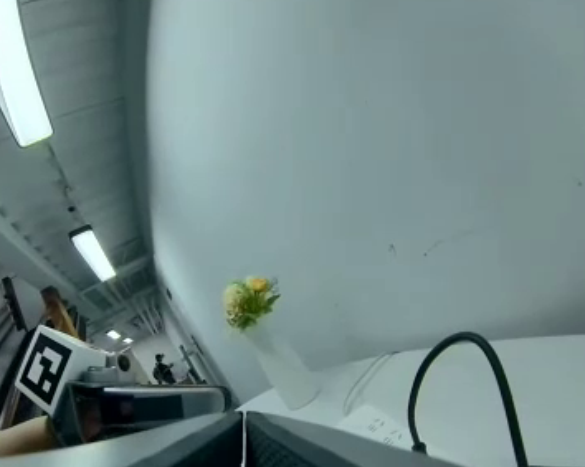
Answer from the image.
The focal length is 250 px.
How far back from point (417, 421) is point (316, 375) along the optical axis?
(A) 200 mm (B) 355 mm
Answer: B
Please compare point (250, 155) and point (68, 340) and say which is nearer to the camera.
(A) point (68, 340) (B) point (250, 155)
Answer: A
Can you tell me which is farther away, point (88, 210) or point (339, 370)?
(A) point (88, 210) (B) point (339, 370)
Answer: A
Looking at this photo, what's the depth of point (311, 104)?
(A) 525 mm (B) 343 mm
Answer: A
